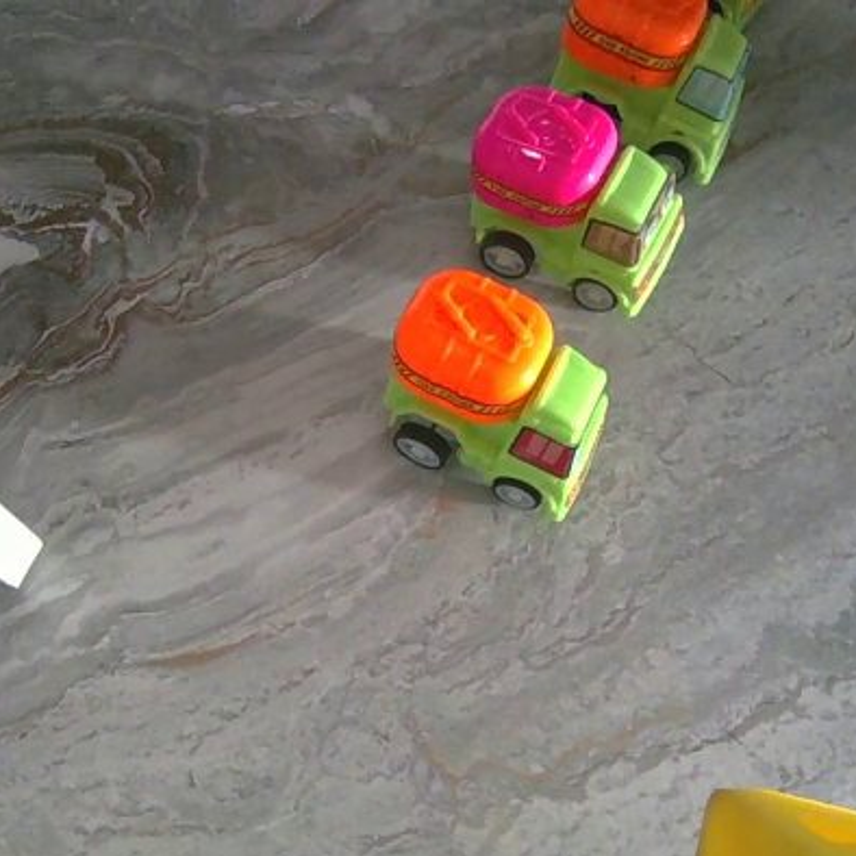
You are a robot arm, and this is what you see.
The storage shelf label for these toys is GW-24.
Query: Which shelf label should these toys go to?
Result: They should go to the shelf labelled GW-24.
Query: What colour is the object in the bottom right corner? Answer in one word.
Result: Yellow
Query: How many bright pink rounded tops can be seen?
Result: Just one
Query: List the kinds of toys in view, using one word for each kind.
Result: Trucks
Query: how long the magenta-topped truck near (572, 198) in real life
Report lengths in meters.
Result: Roughly 0.052m.
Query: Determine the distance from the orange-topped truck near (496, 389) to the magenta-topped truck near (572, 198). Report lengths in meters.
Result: Roughly 0.052m.
